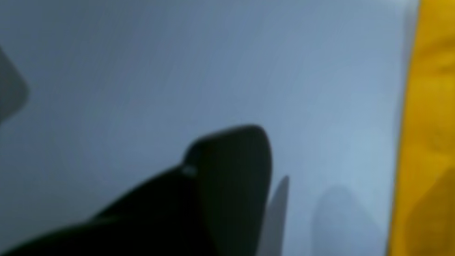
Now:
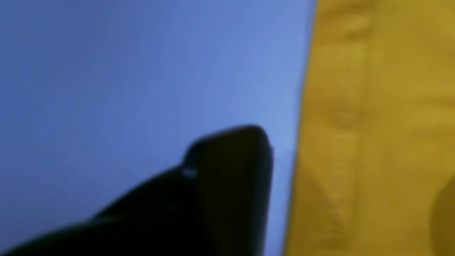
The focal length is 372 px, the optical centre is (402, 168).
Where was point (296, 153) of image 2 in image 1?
[397, 173]
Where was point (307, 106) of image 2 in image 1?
[407, 131]
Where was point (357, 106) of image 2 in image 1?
[450, 132]
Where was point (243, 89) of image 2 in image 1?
[352, 114]
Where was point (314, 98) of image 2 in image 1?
[413, 124]
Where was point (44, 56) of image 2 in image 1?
[188, 81]
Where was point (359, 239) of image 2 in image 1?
[452, 248]
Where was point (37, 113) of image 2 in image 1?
[184, 130]
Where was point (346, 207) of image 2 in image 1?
[441, 220]
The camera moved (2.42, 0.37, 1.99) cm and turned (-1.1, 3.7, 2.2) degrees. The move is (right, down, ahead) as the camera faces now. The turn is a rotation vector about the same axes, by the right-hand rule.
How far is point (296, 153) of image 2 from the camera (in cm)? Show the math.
Same point in image 1: (397, 173)
Lens distortion: small
Corrected for the turn = (397, 173) rotated by (1.1, -3.7, -2.2) degrees = (373, 167)
Parallax in x = 373 − 296 = 77 px
Pixels from centre = 373 − 402 = -29 px
Depth = (focal length × move right − pixels from centre × move ahead) ÷ parallax = (372 × 2.42 − (-29) × 1.99) ÷ 77 = (900.24 − (-57.71)) ÷ 77 = 957.95 ÷ 77 = 12.4 cm
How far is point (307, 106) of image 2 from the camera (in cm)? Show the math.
Same point in image 1: (407, 131)
Lens distortion: small
Corrected for the turn = (407, 131) rotated by (1.1, -3.7, -2.2) degrees = (381, 124)
Parallax in x = 381 − 307 = 74 px
Pixels from centre = 381 − 402 = -21 px
Depth = (focal length × move right − pixels from centre × move ahead) ÷ parallax = (372 × 2.42 − (-21) × 1.99) ÷ 74 = (900.24 − (-41.79)) ÷ 74 = 942.03 ÷ 74 = 12.7 cm
